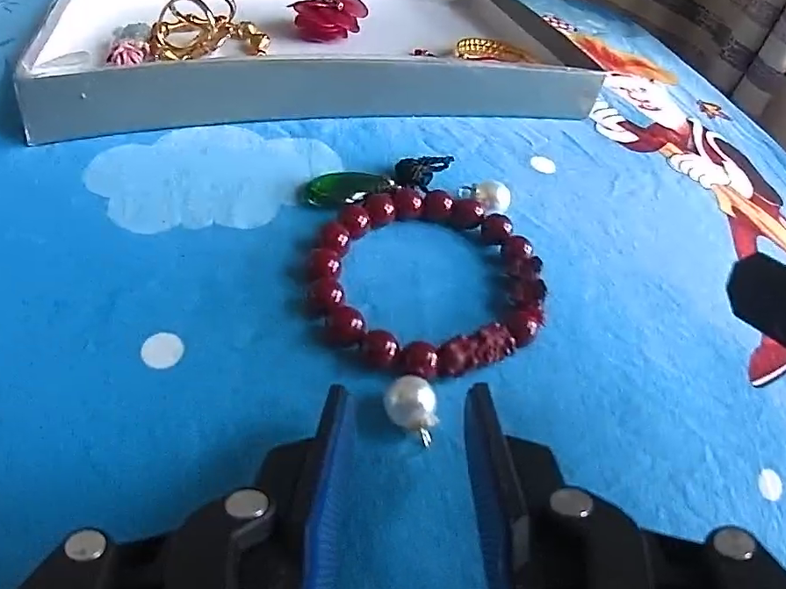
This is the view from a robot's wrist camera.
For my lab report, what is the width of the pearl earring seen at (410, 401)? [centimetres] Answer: Just about 1.6 centimetres.
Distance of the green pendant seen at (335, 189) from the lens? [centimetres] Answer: 19.1 centimetres or so.
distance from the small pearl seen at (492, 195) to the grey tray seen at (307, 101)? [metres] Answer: Close to 0.089 metres.
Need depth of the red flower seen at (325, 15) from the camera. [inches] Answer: Maybe 10.7 inches.
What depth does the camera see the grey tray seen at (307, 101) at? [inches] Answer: Estimated at 8.7 inches.
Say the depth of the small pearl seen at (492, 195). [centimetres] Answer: It's roughly 20.1 centimetres from the lens.
